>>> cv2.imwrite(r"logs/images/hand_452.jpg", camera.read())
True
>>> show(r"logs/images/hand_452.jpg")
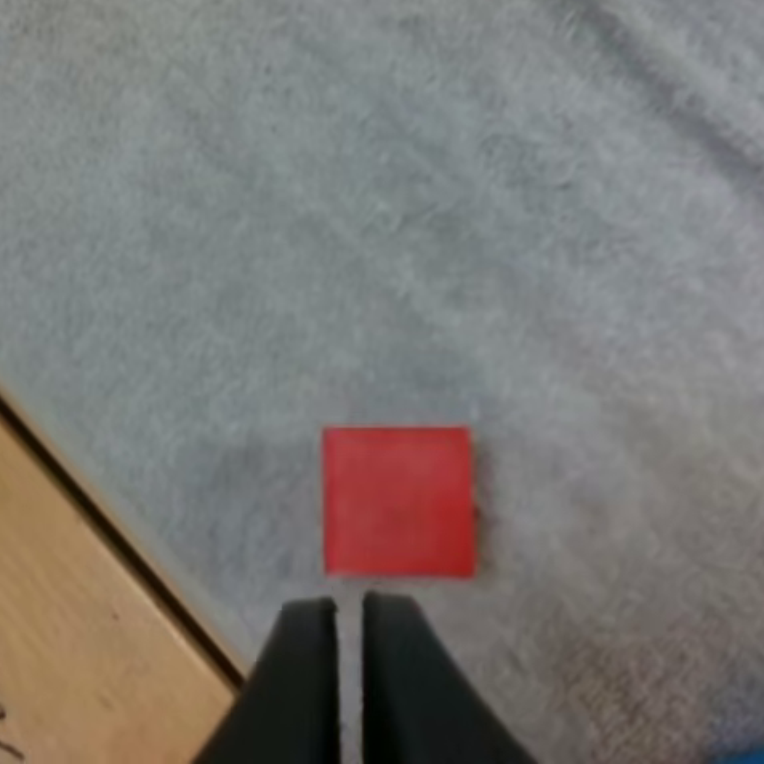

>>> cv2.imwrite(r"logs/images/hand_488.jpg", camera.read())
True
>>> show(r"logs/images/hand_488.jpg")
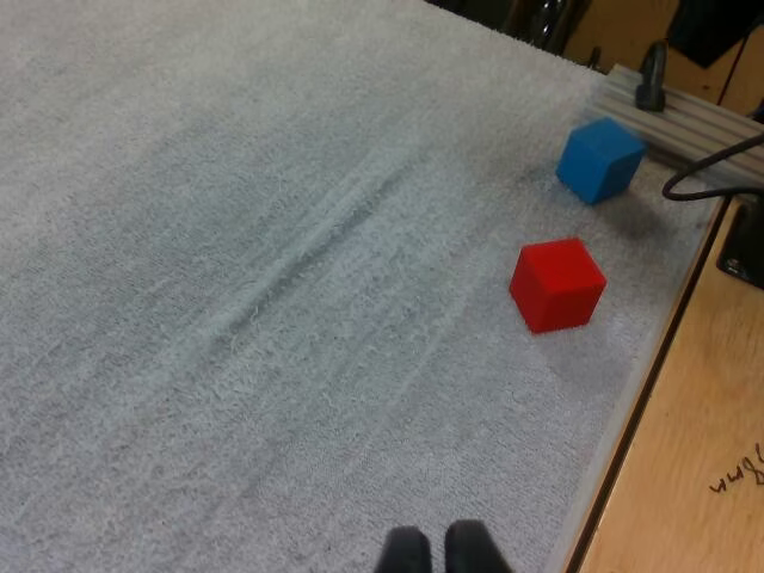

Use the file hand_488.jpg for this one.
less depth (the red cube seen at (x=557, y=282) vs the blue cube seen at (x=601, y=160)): the red cube
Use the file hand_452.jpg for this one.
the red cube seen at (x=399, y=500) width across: 3.9 cm
